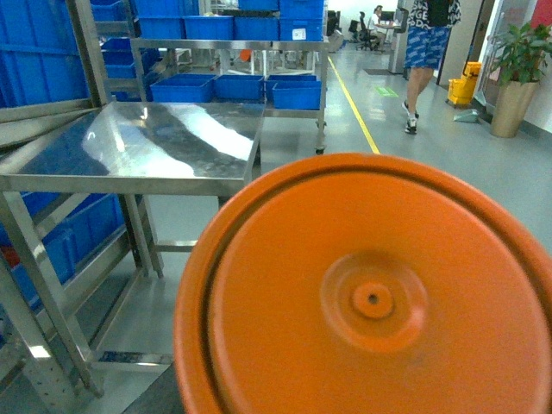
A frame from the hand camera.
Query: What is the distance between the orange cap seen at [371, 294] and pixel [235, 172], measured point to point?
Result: Around 642 millimeters, point to point.
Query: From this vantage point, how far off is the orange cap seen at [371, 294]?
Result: It's about 90 millimeters away.
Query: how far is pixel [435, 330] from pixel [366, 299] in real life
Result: It comes to 18 millimeters.
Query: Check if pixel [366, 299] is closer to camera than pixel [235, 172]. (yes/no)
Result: yes
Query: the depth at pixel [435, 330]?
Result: Roughly 85 millimeters from the viewpoint.
